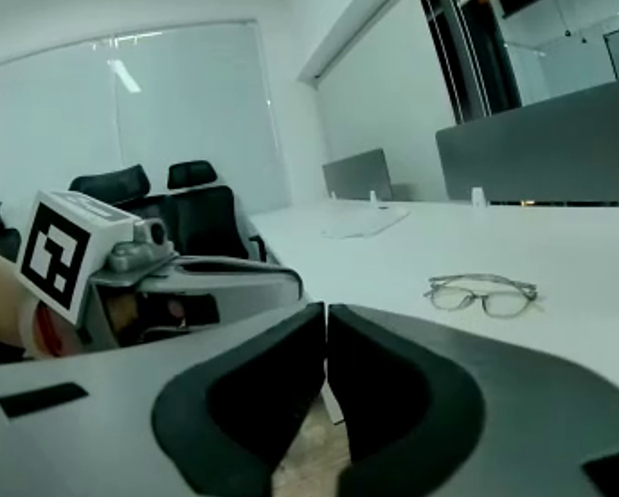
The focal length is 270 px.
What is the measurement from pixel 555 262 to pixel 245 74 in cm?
227.6

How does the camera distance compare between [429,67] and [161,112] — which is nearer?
[429,67]

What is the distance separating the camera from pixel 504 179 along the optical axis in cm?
62.8

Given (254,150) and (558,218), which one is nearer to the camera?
(558,218)

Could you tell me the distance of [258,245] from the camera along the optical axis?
214.6 cm

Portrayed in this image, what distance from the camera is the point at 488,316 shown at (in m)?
0.299

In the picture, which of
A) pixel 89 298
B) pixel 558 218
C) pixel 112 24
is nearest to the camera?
pixel 89 298

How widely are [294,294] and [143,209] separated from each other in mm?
1199

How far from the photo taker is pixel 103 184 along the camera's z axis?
1.018 meters

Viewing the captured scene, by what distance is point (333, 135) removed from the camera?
79.76 inches

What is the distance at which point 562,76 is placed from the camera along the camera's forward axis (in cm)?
61.2

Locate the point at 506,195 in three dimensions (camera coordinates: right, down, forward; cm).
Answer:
(54.5, -11.9, 64.2)

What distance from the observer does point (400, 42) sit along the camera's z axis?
3.331 feet

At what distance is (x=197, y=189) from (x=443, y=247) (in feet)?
5.802

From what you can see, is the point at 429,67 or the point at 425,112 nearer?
the point at 429,67

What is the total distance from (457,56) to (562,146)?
27.36 inches

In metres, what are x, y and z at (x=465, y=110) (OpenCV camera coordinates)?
(0.658, -0.543, 0.927)

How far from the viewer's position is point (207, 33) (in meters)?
1.685

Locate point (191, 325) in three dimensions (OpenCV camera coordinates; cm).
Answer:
(-7.2, 4.9, 16.7)

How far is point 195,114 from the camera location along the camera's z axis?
183.0 centimetres

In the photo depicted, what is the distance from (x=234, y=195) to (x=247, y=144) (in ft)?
1.351

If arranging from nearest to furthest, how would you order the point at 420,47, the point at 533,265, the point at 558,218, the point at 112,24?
1. the point at 533,265
2. the point at 558,218
3. the point at 420,47
4. the point at 112,24

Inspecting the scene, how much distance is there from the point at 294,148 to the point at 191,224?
99.9 cm
